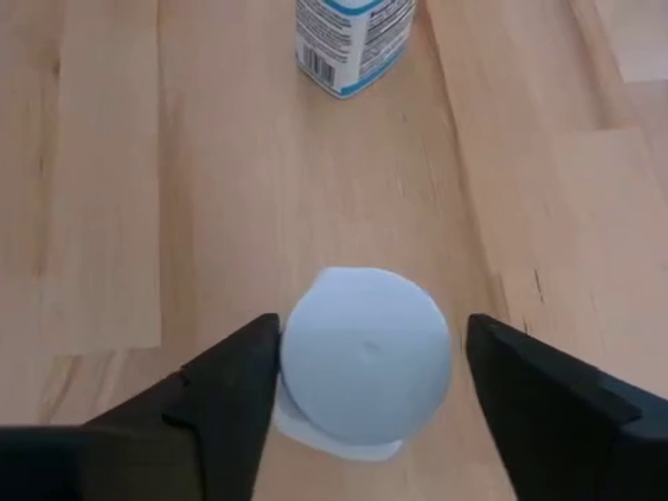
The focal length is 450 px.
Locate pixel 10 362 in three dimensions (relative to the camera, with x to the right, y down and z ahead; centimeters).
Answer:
(-12.6, 4.4, 17.4)

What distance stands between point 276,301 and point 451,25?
0.169 meters

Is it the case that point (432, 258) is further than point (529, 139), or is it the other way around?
point (529, 139)

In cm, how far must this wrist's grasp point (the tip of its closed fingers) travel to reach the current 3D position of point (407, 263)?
8.9

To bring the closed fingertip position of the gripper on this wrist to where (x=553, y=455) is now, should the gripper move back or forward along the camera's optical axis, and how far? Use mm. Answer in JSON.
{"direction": "back", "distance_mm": 36}

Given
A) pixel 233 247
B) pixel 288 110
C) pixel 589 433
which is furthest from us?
pixel 288 110

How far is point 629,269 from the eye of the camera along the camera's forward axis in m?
0.199

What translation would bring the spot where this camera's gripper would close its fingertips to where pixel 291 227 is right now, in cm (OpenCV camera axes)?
(-3.0, -3.0, 8.8)

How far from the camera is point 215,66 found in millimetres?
219

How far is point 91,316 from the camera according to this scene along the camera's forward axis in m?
0.181

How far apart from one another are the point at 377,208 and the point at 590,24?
6.33 inches

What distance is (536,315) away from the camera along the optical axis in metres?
0.190

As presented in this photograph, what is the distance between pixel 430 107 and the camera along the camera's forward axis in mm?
218

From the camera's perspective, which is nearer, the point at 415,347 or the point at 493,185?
the point at 415,347

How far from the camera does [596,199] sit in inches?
8.19

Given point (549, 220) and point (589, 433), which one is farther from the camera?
point (549, 220)

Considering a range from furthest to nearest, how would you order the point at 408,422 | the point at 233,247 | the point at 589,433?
the point at 233,247 > the point at 408,422 > the point at 589,433

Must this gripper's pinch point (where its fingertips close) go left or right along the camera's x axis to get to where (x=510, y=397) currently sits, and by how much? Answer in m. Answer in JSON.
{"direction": "right", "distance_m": 0.022}

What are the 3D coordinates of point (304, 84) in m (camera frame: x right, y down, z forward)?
(-0.014, -0.080, 0.219)

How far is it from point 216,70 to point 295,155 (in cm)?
6.0

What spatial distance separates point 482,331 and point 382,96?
6.02 inches

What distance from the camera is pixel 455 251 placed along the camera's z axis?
19.7cm

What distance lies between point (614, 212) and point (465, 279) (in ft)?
0.263

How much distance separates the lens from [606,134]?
0.219 m

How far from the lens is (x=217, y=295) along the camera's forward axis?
18.6 centimetres

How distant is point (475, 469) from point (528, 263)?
0.289 feet

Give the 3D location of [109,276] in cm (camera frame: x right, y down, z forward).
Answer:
(-9.3, 1.1, 18.6)
